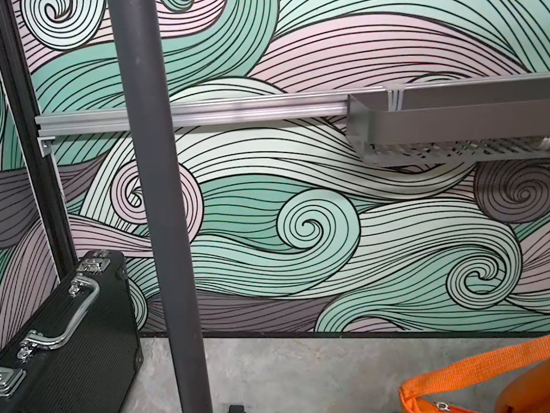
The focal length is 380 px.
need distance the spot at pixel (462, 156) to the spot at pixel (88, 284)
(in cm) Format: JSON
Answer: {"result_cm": 46.7}
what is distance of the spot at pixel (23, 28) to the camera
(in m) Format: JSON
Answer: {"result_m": 0.515}
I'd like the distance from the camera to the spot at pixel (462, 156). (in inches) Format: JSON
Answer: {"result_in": 18.5}
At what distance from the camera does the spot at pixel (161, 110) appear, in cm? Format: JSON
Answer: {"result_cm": 17.7}
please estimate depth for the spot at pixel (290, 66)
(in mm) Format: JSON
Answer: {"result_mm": 571}
